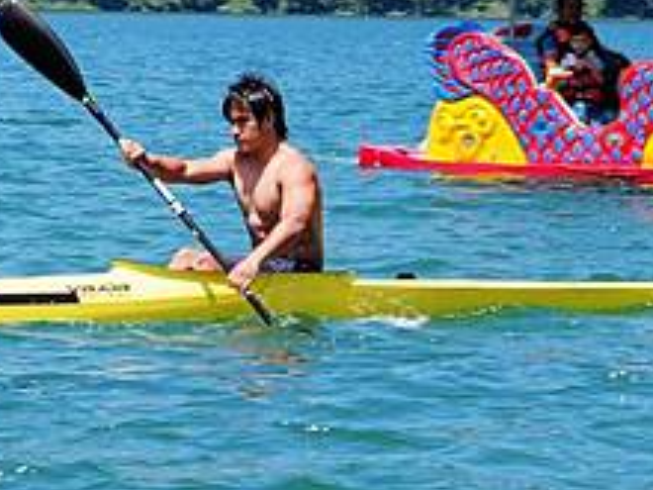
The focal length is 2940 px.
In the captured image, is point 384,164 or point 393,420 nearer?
point 393,420

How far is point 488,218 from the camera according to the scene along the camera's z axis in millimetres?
23542

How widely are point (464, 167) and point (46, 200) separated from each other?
3.91 m

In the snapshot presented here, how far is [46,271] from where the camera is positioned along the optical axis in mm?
19946

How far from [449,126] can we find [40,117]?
53.0ft

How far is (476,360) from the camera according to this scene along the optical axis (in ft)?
50.7

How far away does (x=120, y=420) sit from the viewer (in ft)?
43.8

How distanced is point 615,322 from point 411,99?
3611 centimetres

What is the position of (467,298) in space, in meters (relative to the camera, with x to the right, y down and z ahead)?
(0.80, 0.30, 16.78)

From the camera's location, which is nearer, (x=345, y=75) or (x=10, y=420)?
(x=10, y=420)

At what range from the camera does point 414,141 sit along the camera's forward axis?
38.7 metres

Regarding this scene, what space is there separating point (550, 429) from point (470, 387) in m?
1.12

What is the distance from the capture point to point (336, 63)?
73.9 m

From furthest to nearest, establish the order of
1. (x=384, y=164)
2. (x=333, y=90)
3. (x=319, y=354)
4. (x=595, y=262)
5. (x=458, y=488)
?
(x=333, y=90)
(x=384, y=164)
(x=595, y=262)
(x=319, y=354)
(x=458, y=488)

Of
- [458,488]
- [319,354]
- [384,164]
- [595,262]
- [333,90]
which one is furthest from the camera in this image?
[333,90]

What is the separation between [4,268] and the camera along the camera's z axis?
20190 mm

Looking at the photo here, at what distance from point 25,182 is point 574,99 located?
559 centimetres

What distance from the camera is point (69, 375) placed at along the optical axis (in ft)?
47.5

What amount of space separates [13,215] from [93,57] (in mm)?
49872

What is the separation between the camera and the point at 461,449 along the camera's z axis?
1298 centimetres

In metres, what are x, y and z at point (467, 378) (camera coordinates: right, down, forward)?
(0.71, 0.68, 14.89)

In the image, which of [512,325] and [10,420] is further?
[512,325]

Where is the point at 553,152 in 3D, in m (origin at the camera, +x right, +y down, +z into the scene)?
(2.06, -0.83, 26.65)
